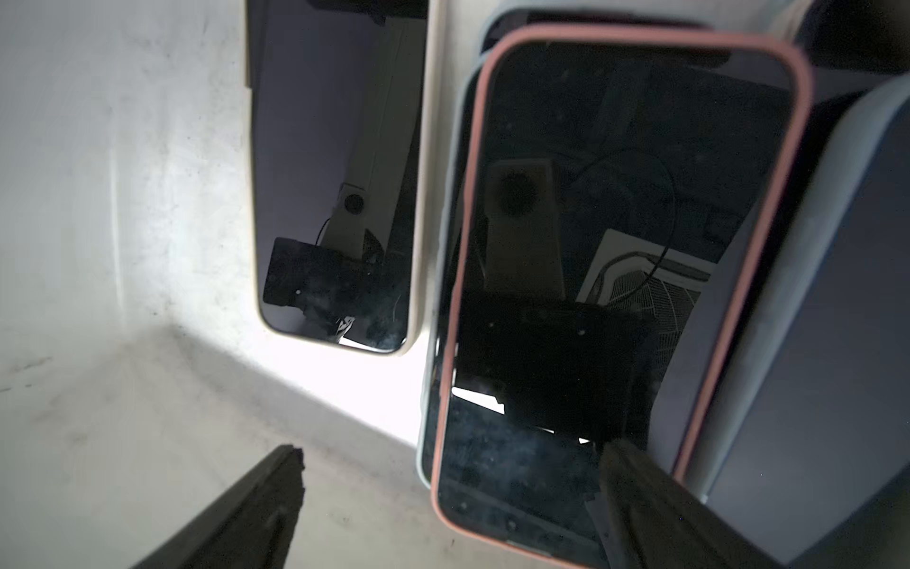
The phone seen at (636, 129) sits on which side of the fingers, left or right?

right

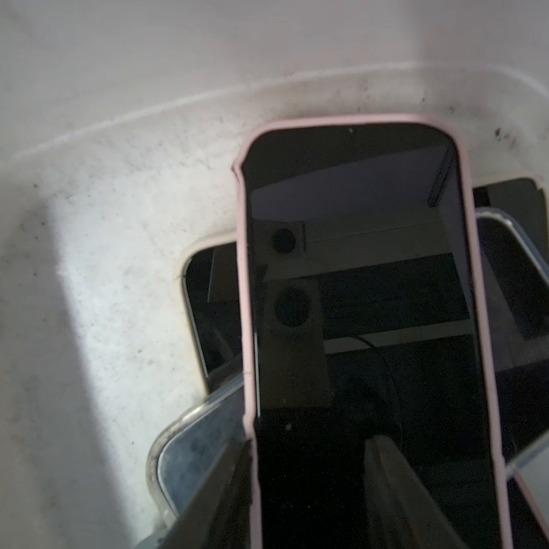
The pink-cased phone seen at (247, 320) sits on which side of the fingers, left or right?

left

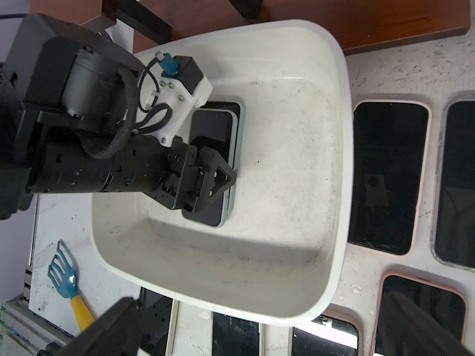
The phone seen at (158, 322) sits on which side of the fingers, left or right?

left

